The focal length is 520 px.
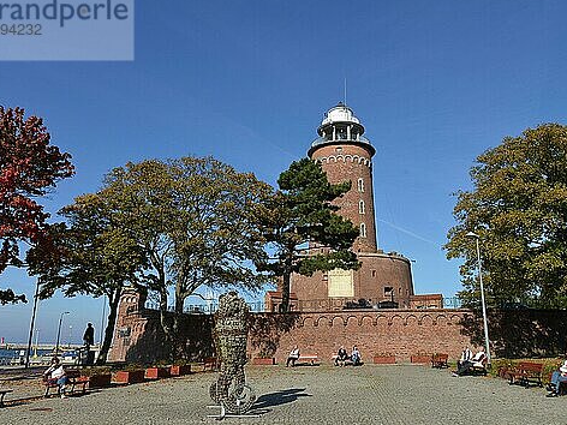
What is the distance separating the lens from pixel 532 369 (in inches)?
755

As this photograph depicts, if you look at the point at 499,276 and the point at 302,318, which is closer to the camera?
the point at 499,276

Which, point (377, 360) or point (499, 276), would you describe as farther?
point (377, 360)

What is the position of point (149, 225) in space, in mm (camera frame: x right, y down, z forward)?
(-7467, 708, 29685)

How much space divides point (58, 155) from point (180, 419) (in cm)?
1578

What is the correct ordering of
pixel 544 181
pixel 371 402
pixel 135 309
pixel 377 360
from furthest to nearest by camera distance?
pixel 135 309 → pixel 377 360 → pixel 544 181 → pixel 371 402

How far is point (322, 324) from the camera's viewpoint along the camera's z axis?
38948mm

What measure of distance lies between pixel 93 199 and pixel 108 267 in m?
4.02

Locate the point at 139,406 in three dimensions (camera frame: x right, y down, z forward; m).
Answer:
(-4.16, 5.64, 15.43)

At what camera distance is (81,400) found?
17179 millimetres

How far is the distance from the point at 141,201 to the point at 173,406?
16924 millimetres

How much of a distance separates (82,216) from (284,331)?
55.3ft

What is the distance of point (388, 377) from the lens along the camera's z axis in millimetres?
24523

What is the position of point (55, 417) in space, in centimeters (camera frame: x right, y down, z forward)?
(-577, 521, 1362)

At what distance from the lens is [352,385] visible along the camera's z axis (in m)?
20.8

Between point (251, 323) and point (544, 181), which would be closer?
point (544, 181)

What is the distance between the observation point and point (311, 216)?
120ft

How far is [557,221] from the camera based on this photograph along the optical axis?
93.7 ft

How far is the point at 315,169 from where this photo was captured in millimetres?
38556

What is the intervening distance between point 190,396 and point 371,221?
38754mm

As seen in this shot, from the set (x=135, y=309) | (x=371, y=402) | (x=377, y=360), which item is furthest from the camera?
(x=135, y=309)

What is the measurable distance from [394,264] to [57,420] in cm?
4236

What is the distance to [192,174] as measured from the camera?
31840mm
